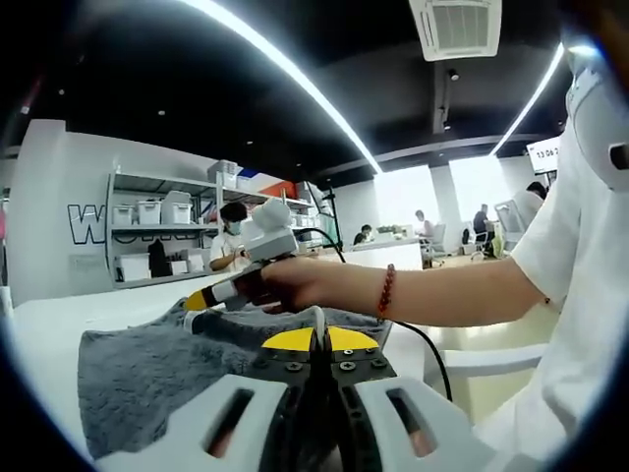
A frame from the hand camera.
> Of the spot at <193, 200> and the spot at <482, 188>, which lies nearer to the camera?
spot at <193, 200>
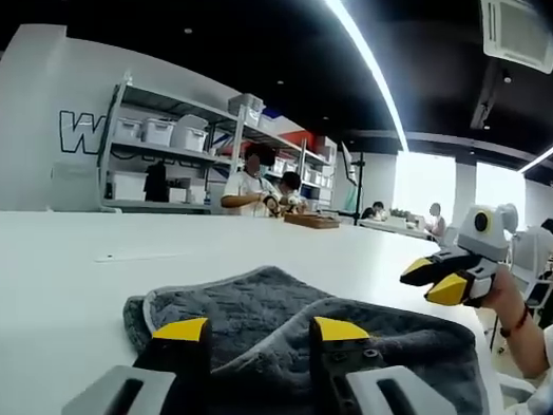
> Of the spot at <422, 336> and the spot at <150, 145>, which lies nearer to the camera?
spot at <422, 336>
